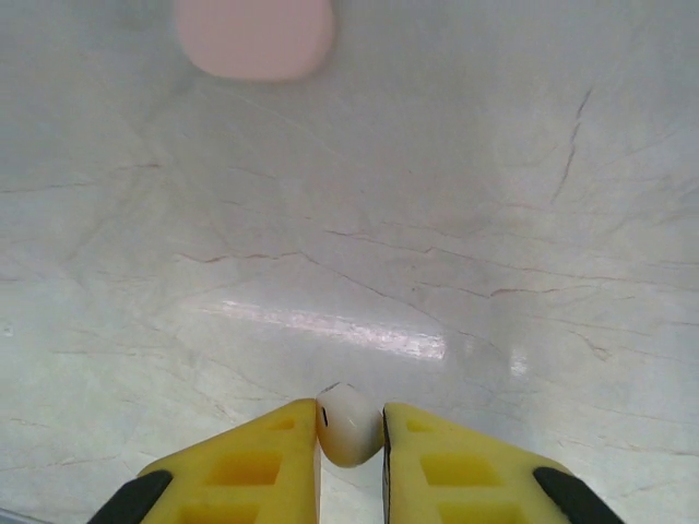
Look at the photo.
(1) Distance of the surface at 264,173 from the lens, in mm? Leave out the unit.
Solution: 198
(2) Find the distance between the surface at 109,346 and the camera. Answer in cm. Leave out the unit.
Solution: 25.2
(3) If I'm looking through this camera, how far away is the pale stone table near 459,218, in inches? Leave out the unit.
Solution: 7.3
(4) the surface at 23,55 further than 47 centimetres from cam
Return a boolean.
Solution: false
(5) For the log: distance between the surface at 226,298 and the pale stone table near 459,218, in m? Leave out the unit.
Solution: 0.124
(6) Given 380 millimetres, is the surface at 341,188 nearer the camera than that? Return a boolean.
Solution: true
